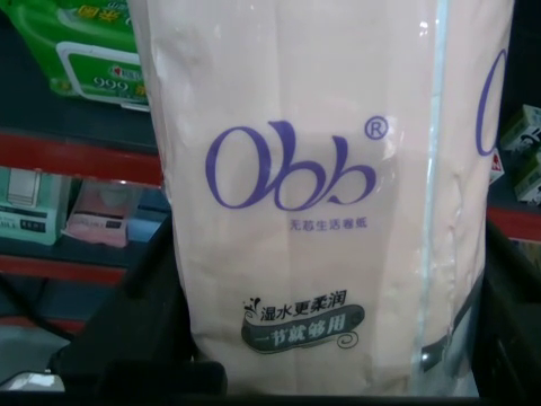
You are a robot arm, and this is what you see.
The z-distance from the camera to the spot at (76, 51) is 33.5 centimeters.
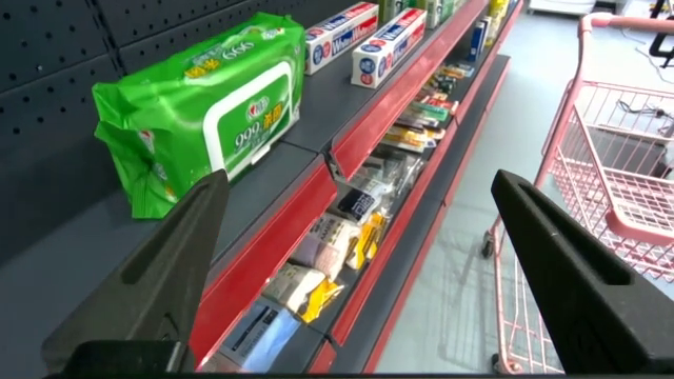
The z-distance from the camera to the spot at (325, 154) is 35.2 centimeters.
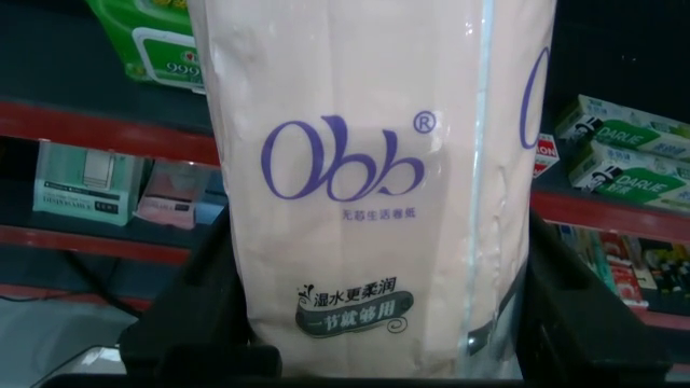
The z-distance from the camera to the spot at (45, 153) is 68.3 centimeters.
